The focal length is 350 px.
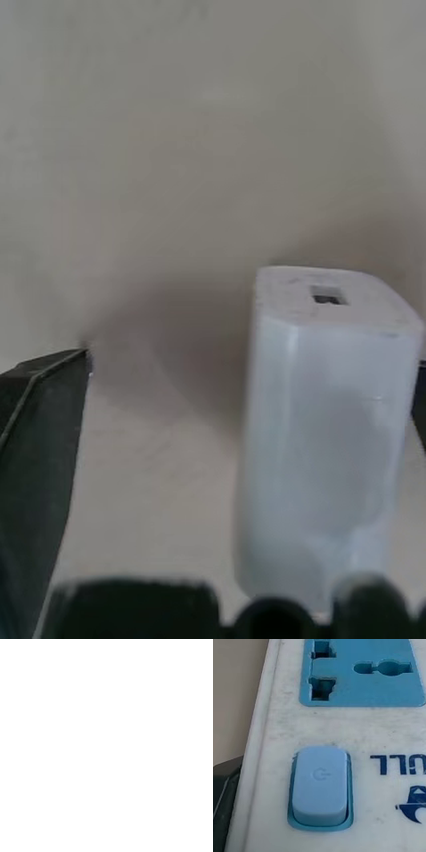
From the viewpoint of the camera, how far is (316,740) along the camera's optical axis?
0.082m

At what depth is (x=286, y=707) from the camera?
0.295ft

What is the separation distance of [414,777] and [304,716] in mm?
30

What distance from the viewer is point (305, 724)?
0.085 m

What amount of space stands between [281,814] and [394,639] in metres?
0.070

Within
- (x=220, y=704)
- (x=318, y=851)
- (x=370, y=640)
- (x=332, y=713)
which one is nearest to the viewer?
(x=318, y=851)

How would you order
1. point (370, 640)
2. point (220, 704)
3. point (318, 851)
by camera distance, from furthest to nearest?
point (220, 704), point (370, 640), point (318, 851)

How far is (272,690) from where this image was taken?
0.314ft

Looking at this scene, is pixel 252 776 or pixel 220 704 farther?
pixel 220 704

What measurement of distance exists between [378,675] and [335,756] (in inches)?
1.38

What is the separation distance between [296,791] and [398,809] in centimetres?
2.0

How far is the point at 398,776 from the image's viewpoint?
7.4cm

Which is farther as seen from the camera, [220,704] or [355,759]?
[220,704]

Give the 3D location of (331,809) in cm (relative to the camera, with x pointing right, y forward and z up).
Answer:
(0.2, 6.6, -1.2)

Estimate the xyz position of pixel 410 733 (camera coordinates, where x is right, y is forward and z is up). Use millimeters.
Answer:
(21, 82, 3)

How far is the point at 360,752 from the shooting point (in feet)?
0.259

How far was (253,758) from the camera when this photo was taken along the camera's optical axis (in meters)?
0.079

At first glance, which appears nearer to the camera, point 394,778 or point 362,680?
point 394,778

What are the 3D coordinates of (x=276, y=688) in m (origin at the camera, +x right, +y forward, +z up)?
(-0.012, 0.096, 0.016)

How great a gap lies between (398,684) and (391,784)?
34 mm

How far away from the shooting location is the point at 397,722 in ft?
0.279

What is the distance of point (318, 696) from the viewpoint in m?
0.099

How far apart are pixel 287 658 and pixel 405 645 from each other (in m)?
0.036
